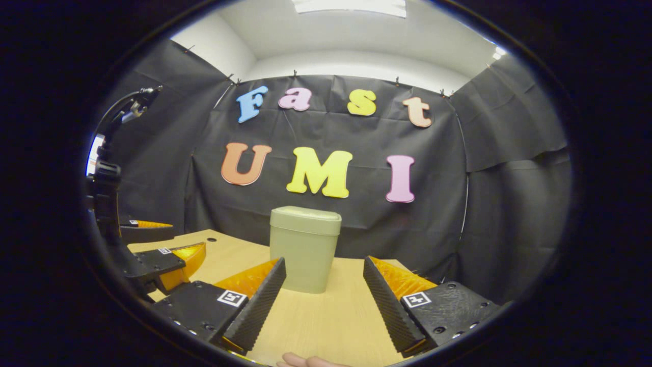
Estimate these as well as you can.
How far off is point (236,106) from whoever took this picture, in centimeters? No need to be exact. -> 93
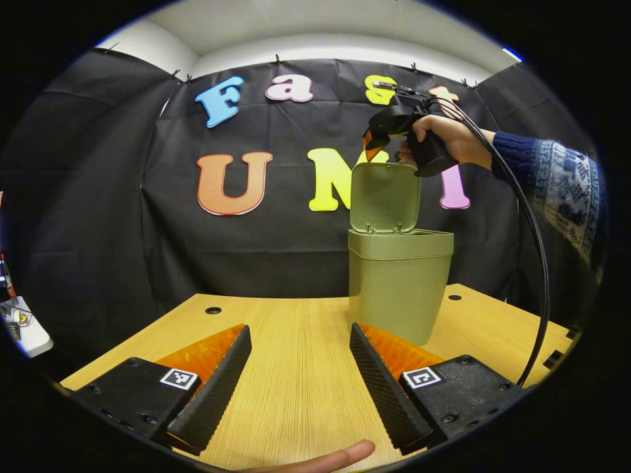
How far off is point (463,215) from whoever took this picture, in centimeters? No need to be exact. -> 75
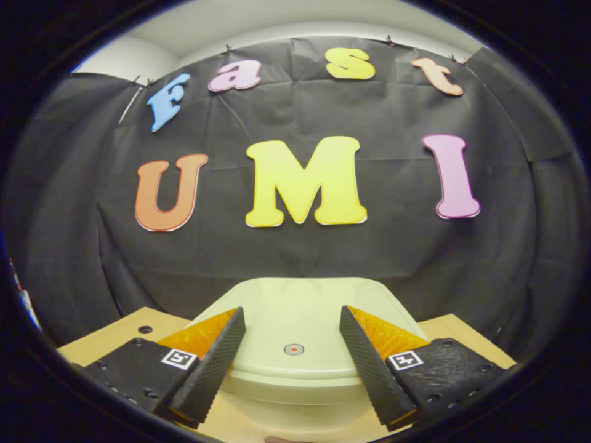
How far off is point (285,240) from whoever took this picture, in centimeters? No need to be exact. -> 55
